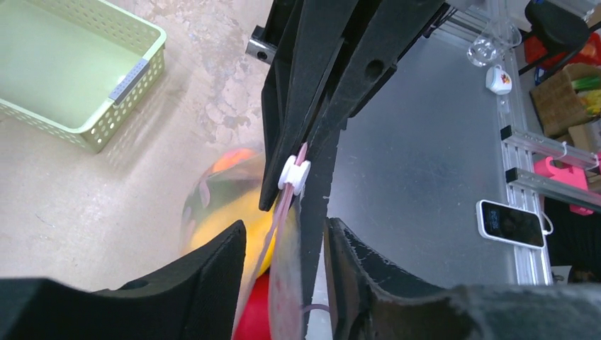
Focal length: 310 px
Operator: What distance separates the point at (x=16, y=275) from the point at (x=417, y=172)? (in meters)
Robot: About 0.638 m.
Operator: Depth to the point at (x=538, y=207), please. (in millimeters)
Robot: About 667 mm.
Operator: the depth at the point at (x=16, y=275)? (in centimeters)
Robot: About 37.1 cm.
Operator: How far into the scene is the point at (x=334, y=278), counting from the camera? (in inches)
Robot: About 4.8 in.
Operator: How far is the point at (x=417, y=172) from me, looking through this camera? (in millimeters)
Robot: About 606 mm.
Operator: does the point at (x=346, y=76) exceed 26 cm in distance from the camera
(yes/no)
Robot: No.
